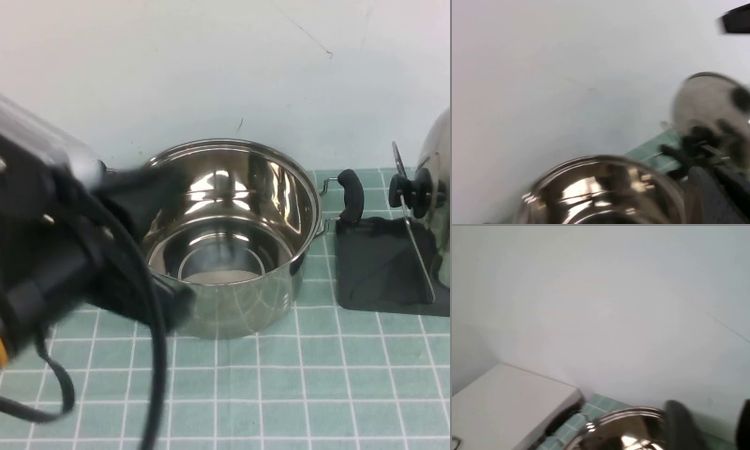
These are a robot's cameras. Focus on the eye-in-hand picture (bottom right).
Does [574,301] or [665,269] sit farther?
[574,301]

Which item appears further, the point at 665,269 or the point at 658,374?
the point at 658,374

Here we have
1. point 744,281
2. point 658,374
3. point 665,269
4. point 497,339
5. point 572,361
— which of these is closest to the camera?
point 744,281

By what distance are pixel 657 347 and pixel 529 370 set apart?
0.606 metres

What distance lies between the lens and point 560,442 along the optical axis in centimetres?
68.0

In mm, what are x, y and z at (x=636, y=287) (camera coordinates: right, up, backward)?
(58, 91, -452)

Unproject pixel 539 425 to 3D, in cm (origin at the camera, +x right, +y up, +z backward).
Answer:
(-16.2, -22.0, -76.3)

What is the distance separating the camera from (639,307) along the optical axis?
47.5 cm

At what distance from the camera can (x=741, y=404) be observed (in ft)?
1.499

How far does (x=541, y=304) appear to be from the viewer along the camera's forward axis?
677 mm

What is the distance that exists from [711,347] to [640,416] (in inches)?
6.47

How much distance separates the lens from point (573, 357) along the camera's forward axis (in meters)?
0.734

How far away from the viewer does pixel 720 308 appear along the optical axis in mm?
377

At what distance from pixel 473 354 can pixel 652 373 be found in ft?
3.133

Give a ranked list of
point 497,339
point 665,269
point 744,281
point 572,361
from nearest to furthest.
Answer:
point 744,281, point 665,269, point 572,361, point 497,339

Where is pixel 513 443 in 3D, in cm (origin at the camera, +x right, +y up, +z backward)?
(-22.3, -25.7, -73.5)

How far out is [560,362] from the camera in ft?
2.612

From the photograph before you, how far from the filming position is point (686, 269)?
1.226 ft

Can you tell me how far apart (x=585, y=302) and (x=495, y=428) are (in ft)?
1.635

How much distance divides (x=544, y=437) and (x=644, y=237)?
586 mm

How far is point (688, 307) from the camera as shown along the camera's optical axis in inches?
16.17

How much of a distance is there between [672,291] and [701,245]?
84 mm

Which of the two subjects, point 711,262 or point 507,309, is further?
point 507,309
